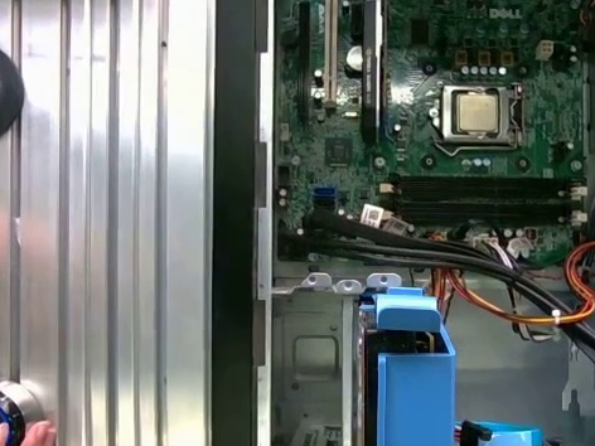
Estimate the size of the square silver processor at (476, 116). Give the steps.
Real span ≈ 6.6 cm
Opposite edges: (440, 116), (522, 116)
Apparent span = 522 − 440 = 82 px
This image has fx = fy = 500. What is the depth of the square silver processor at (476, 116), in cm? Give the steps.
Depth = focal length × real span / apparent span = 500 × 6.6 / 82 = 40.2 cm
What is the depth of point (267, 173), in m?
0.24
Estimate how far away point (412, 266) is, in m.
0.32
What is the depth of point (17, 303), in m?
0.40
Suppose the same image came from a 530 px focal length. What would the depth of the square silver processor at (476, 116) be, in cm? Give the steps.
Depth = focal length × real span / apparent span = 530 × 6.6 / 82 = 42.7 cm
